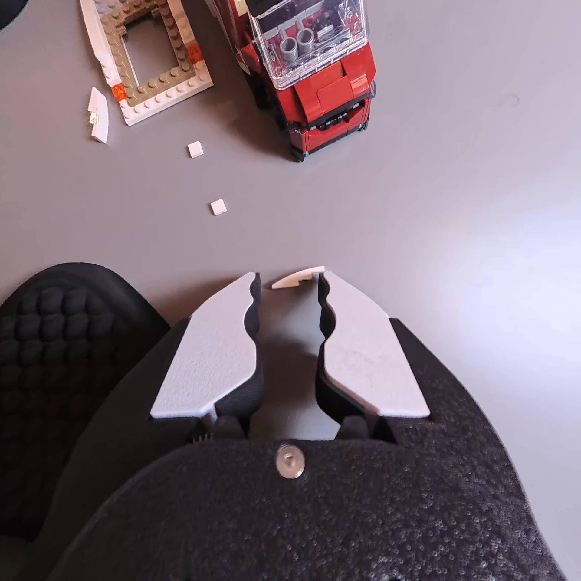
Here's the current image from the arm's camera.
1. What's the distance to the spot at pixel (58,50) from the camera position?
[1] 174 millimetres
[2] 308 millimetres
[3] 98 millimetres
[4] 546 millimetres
[1]
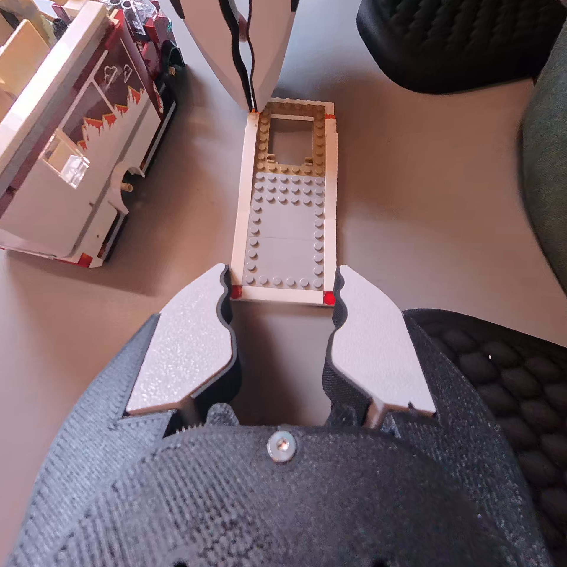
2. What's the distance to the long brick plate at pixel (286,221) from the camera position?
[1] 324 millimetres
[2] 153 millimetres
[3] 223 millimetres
[2]
